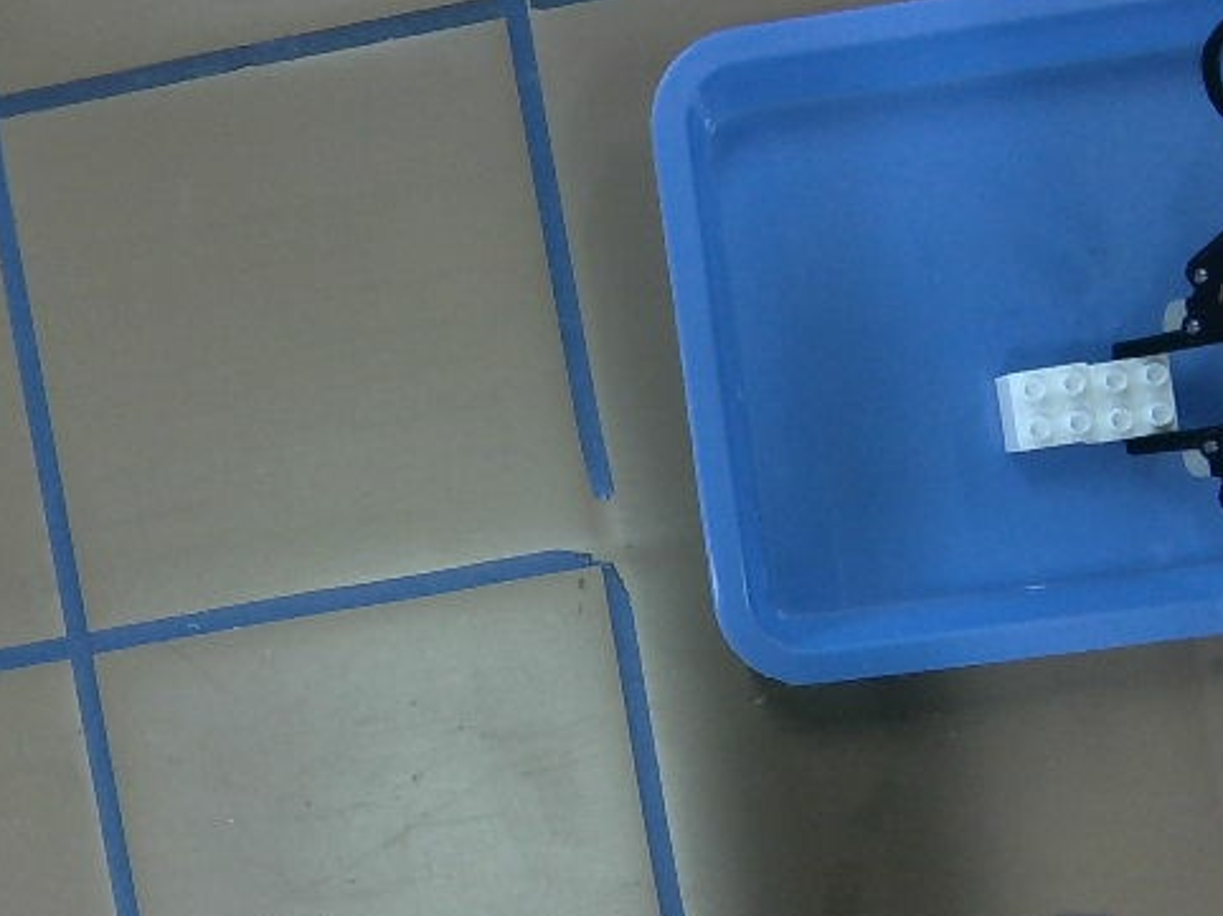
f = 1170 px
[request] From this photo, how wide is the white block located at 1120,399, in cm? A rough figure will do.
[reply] About 3 centimetres.
